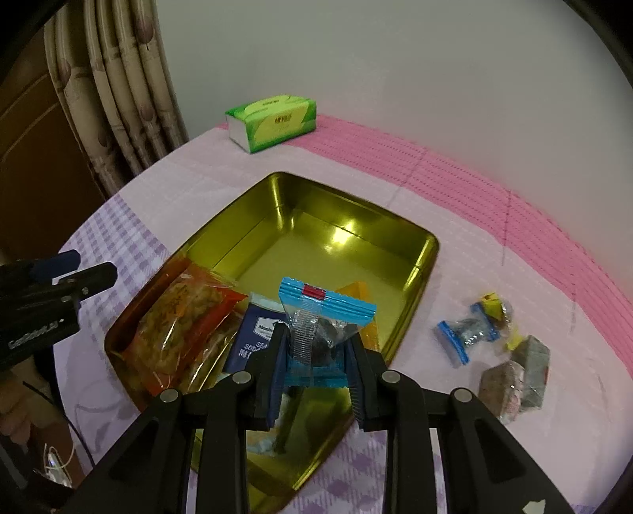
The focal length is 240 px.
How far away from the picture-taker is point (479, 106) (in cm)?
24.3

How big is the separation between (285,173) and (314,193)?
0.04 metres

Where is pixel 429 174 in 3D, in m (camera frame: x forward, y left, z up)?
(0.312, -0.169, 0.139)

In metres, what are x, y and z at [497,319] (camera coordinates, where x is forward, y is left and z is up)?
(0.168, -0.162, -0.045)

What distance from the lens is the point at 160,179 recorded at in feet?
1.10

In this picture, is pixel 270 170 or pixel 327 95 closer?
pixel 270 170

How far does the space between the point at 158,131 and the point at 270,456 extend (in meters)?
1.08

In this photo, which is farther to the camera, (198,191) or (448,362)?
(198,191)

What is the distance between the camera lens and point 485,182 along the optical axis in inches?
11.91

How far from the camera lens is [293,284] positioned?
107 millimetres

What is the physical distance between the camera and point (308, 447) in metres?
0.14

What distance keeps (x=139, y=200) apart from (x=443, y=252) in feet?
1.42

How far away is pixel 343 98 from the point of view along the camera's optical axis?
383mm

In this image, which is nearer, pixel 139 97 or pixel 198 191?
pixel 198 191

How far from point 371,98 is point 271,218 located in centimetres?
30.5

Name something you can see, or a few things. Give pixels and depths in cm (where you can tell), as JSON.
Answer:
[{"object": "navy cracker pack", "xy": [253, 335], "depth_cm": 17.0}, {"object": "red snack bag", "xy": [178, 316], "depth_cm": 14.0}, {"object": "blue-edged clear snack packet", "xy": [322, 316]}, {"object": "green tissue box", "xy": [273, 119], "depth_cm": 32.6}, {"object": "gold tin", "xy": [317, 205], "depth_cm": 24.1}, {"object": "orange packet", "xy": [361, 295]}]

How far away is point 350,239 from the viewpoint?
24.1cm

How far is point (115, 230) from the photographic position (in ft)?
0.89
